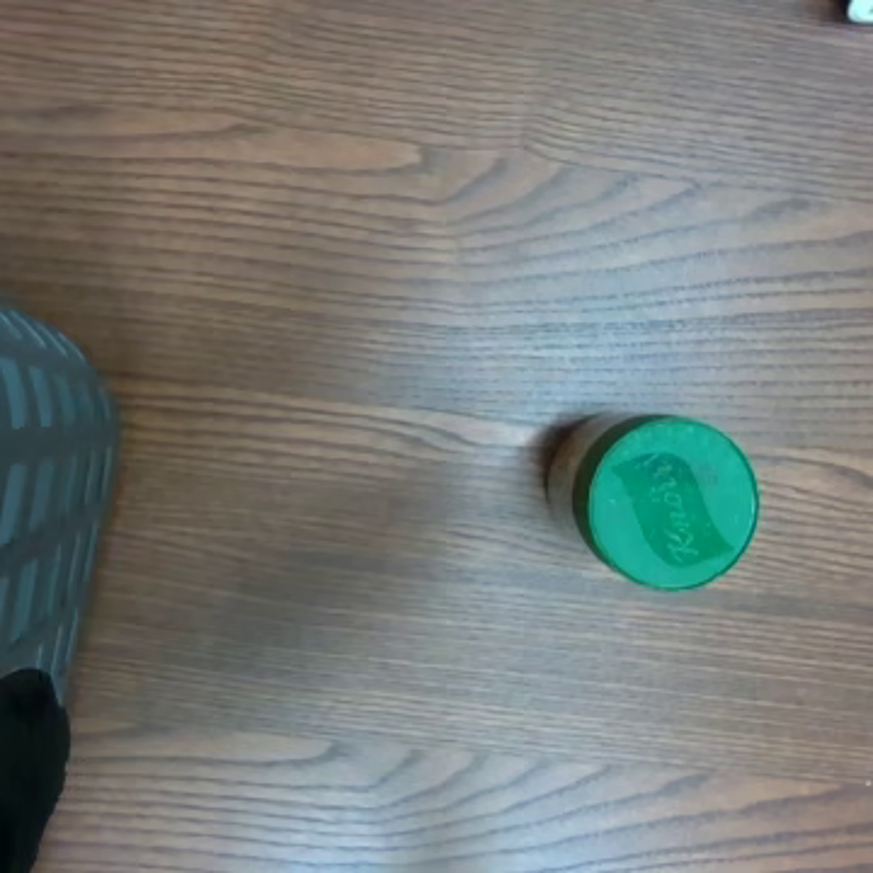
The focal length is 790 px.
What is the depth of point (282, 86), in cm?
36.1
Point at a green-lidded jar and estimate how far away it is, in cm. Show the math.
Position in the image: (653, 486)
Endpoints: (596, 555), (720, 431)
Size in pixels = √((720 - 596)² + (555 - 431)²) = 175 px
Physical size ≈ 6.5 cm
Depth = focal length · physical size / size in pixels = 790 · 6.5 / 175 = 29.3 cm
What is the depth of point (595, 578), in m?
0.378
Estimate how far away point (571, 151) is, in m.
0.369
